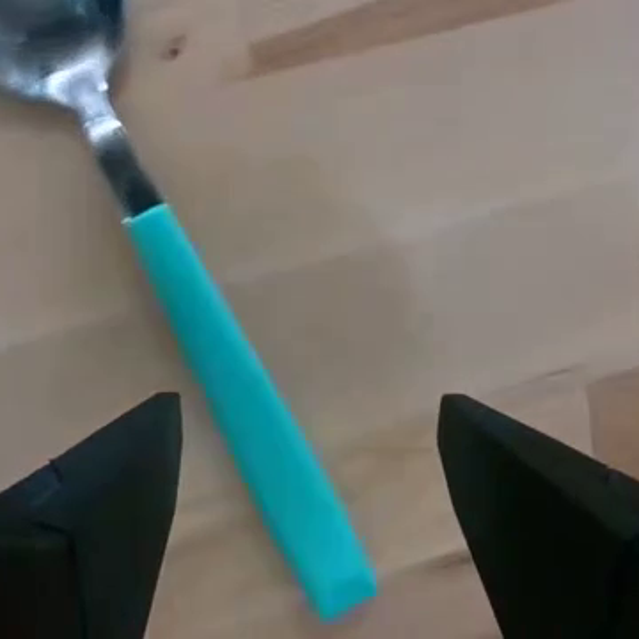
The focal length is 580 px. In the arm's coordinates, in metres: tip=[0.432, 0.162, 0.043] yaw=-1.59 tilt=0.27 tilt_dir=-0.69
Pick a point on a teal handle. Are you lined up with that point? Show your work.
Teal handle: pixel (247, 409)
Going straight down, the gripper lands at: (281, 378)
Error right in the picture ≈ -0.010 m
Error up in the picture ≈ -0.005 m
Picture right, in the arm's axes = (cos(yaw), sin(yaw)) = (cos(-1.59), sin(-1.59)) = (-0.019, -1.000)
Picture up, in the arm's axes = (-sin(yaw), cos(yaw)) = (1.000, -0.019)
Move = error right * picture right + error up * picture up = -0.010 * (-0.019, -1.000) + (-0.005) * (1.000, -0.019) = (-0.005, 0.010) m
New position = tip + move = (0.432, 0.162) + (-0.005, 0.010) = (0.427, 0.172) m
Length of the move = sqrt((-0.005)^2 + 0.010^2) = 0.011 m
Lined up (within 0.02 m)? 0.011 < 0.02, so yes
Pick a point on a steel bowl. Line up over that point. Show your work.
Steel bowl: pixel (32, 36)
Going straight down, the gripper lands at: (281, 378)
Error right in the picture ≈ -0.056 m
Error up in the picture ≈ 0.079 m
Picture right, in the arm's axes = (cos(yaw), sin(yaw)) = (cos(-1.59), sin(-1.59)) = (-0.019, -1.000)
Picture up, in the arm's axes = (-sin(yaw), cos(yaw)) = (1.000, -0.019)
Move = error right * picture right + error up * picture up = -0.056 * (-0.019, -1.000) + 0.079 * (1.000, -0.019) = (0.080, 0.054) m
New position = tip + move = (0.432, 0.162) + (0.080, 0.054) = (0.512, 0.216) m
Length of the move = sqrt(0.080^2 + 0.054^2) = 0.097 m
Already lined up (within 0.02 m)? 0.097 >= 0.02, so no
